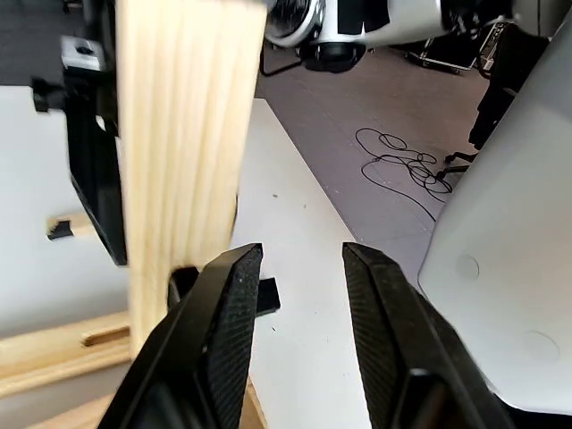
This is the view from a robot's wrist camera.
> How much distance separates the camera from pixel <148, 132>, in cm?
8.4 cm
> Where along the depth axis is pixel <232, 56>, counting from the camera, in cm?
8.1 cm
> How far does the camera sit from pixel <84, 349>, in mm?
183 mm
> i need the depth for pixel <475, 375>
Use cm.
5.4 cm
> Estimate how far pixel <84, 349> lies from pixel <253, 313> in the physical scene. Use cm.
17.1 cm
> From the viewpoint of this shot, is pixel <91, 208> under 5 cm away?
No
